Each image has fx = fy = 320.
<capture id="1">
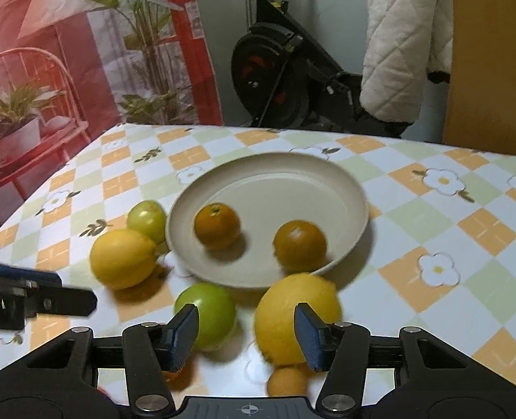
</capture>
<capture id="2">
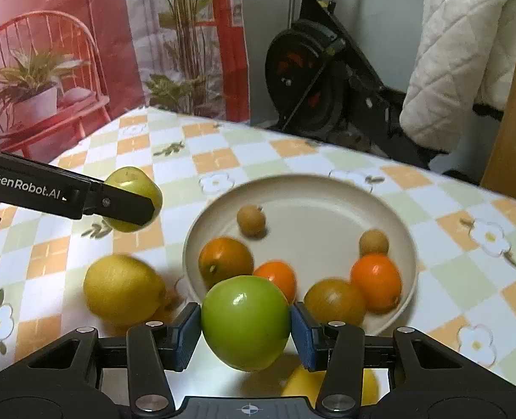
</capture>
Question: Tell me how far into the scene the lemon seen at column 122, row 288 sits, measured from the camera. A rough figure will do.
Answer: That's 21 cm.

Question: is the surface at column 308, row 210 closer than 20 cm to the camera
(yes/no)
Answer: No.

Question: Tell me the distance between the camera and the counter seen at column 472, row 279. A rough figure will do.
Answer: About 25 cm.

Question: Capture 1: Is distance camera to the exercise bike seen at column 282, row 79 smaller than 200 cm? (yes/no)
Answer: Yes.

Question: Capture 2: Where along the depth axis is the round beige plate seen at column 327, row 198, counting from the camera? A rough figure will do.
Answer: I'd say 32 cm.

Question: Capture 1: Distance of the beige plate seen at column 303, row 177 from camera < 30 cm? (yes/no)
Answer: No.

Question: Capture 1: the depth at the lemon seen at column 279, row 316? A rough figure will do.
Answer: Close to 19 cm.

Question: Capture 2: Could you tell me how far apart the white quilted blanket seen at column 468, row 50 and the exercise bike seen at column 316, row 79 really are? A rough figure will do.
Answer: Roughly 70 cm in a straight line.

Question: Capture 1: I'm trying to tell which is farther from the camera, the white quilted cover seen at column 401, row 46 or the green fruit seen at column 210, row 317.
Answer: The white quilted cover is the farther one.

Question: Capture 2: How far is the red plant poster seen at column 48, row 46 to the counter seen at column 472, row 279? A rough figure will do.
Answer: Approximately 103 cm.

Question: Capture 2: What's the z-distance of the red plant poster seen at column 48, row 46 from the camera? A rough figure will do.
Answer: Its depth is about 66 cm.

